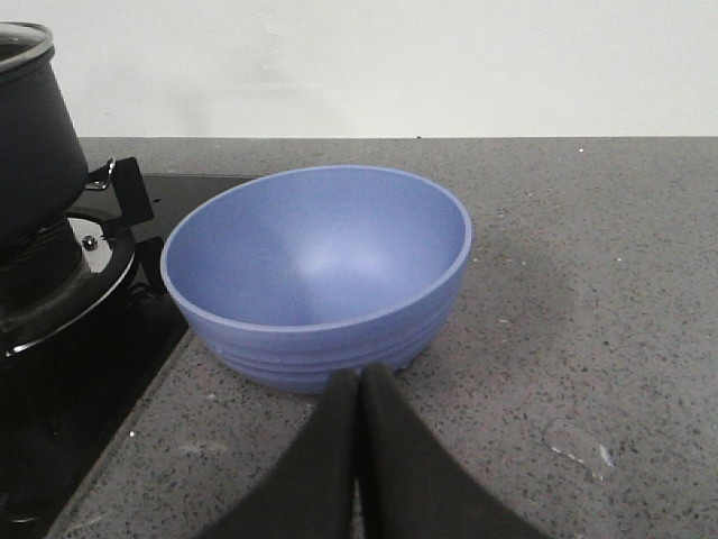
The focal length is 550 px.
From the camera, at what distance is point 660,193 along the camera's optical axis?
1.369ft

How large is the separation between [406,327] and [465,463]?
0.224 feet

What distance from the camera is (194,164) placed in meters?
0.533

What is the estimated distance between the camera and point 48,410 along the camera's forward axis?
10.99 inches

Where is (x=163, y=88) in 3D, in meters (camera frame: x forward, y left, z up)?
(0.572, 0.207, 0.175)

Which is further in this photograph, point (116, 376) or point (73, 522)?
point (116, 376)

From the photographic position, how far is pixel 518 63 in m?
0.495

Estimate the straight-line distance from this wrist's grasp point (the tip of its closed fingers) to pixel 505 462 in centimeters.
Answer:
14.5

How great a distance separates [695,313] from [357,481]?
0.276m

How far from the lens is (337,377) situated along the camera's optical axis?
0.106 meters

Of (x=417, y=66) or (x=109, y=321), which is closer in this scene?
(x=109, y=321)

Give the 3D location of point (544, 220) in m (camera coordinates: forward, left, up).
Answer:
(0.398, -0.131, 0.027)

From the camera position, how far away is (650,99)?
1.615ft

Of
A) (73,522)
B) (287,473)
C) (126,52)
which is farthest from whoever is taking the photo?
(126,52)

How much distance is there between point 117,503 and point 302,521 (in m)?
0.211

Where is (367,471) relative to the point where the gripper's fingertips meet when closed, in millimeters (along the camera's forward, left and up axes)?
(-26, 0, -4)

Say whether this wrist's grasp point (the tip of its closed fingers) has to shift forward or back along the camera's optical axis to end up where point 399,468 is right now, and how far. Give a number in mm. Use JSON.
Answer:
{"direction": "back", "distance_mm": 42}

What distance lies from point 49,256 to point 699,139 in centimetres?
52.0

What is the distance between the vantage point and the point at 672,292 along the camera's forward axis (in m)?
0.321

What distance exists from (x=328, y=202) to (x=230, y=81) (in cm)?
28.9

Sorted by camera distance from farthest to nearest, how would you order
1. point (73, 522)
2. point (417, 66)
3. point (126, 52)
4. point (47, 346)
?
point (126, 52), point (417, 66), point (47, 346), point (73, 522)

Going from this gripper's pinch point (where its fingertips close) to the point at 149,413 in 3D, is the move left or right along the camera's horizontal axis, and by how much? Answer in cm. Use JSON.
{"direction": "left", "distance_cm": 10.7}

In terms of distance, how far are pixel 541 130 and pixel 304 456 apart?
1.650 ft

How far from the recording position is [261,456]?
0.818 ft

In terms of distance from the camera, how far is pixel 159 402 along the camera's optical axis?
0.281m

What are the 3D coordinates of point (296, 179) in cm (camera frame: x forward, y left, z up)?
(32.6, 4.0, 4.7)

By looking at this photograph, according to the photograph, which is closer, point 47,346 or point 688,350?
point 688,350
